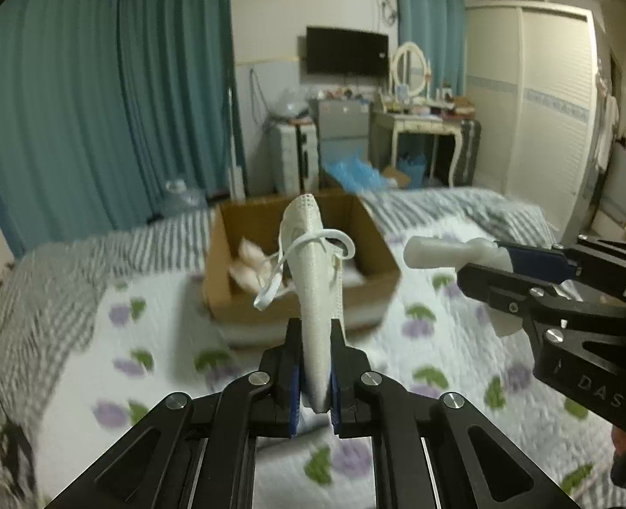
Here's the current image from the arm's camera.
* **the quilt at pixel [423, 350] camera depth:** 32 centimeters
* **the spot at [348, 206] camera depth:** 43 centimeters
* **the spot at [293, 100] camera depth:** 169 centimeters
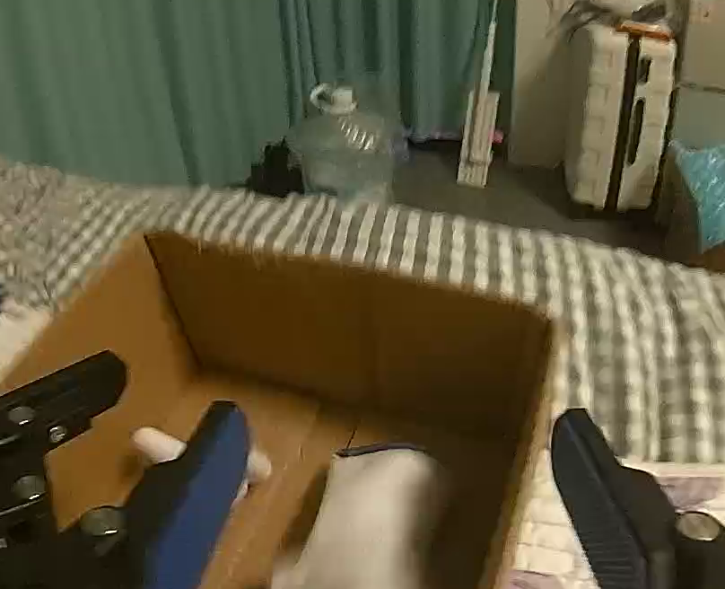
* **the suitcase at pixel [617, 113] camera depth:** 143 centimeters
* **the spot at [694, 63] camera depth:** 128 centimeters
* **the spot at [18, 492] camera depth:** 10 centimeters
